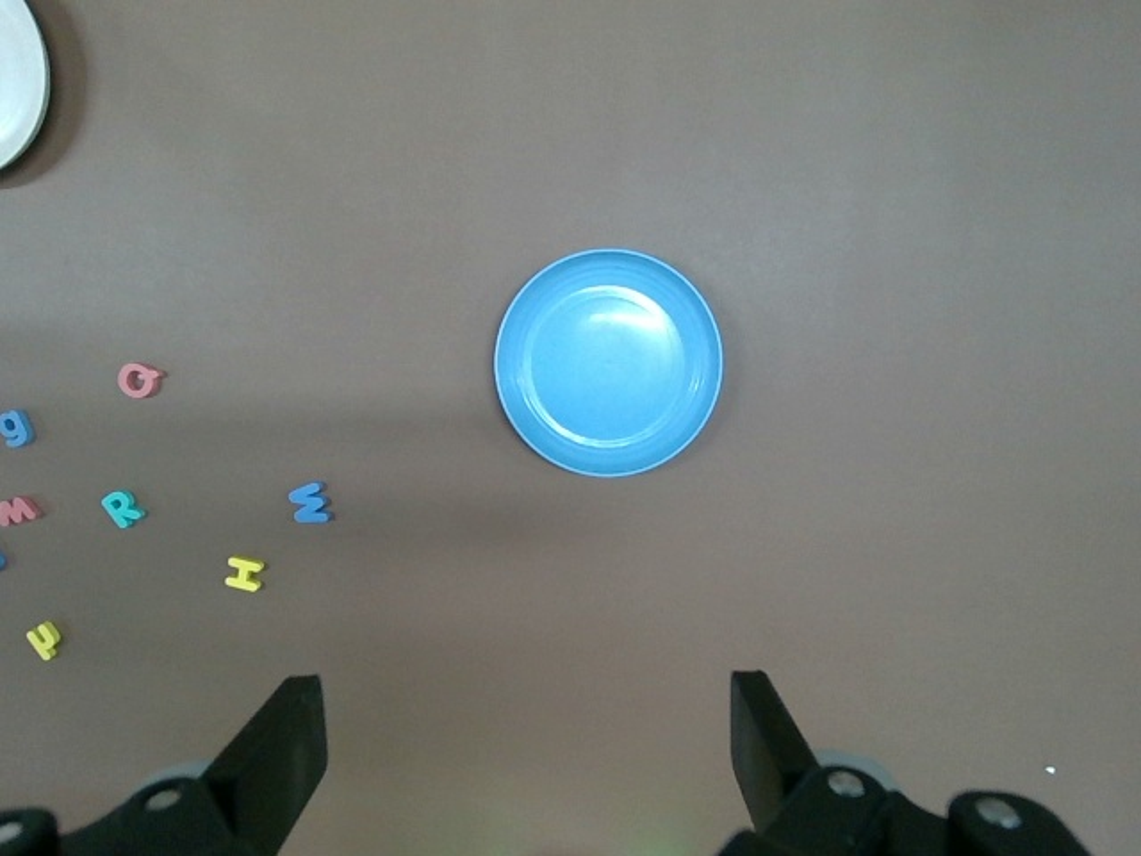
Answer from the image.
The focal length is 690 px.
- estimated width of the blue plate at column 608, row 348: 7.8 in
